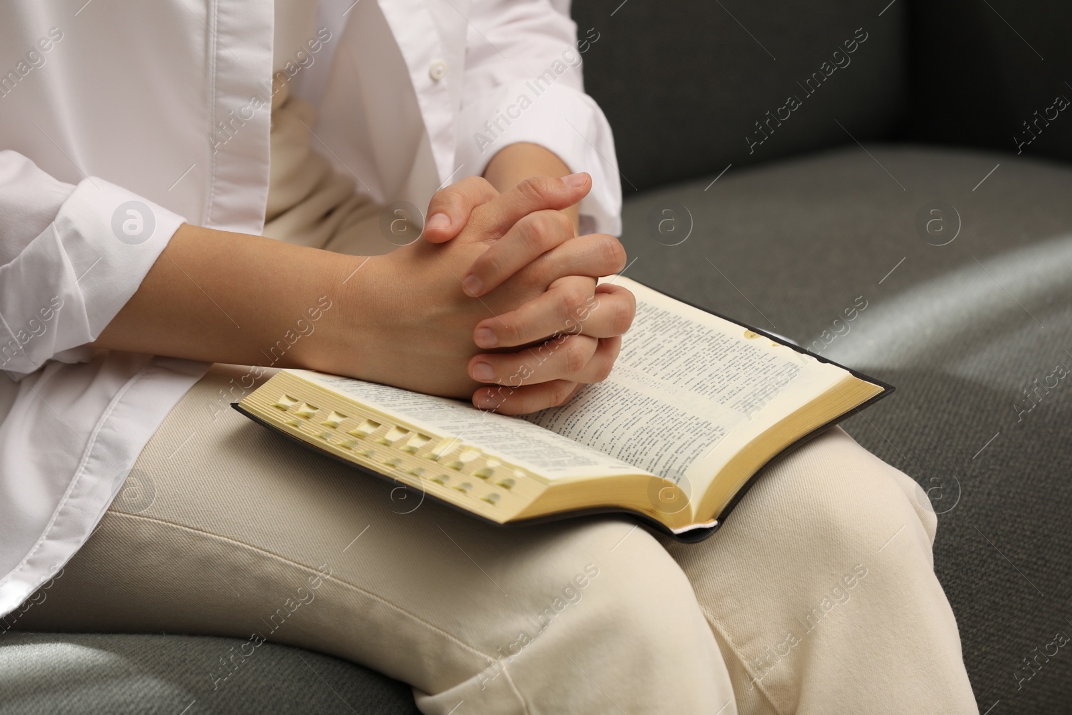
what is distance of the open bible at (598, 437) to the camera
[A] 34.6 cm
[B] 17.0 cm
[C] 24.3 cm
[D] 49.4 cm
D
